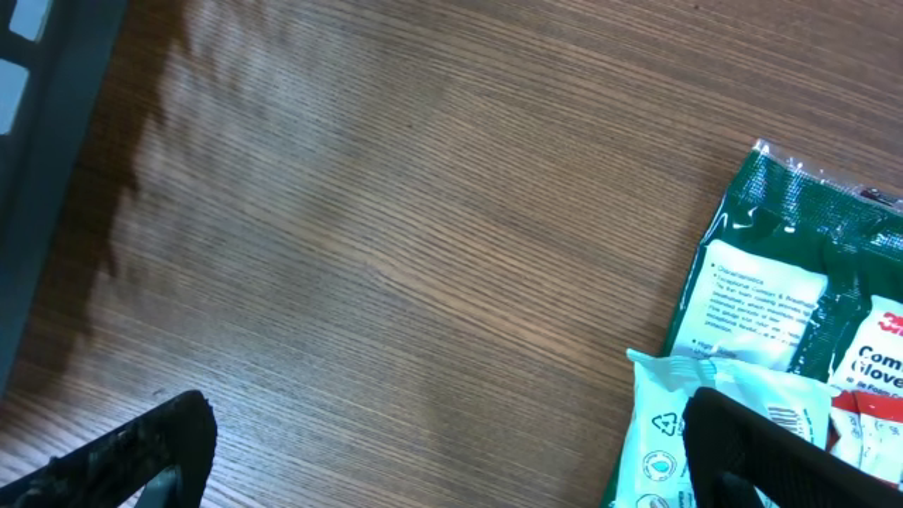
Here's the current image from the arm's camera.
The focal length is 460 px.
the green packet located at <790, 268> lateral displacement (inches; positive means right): +5.9
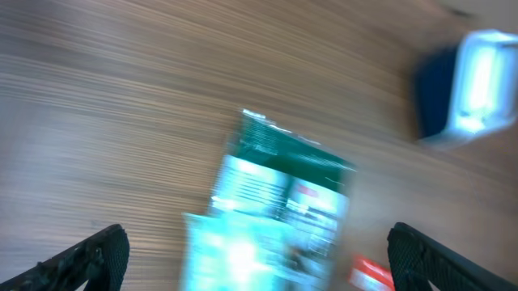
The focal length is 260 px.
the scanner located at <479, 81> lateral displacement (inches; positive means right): +9.8
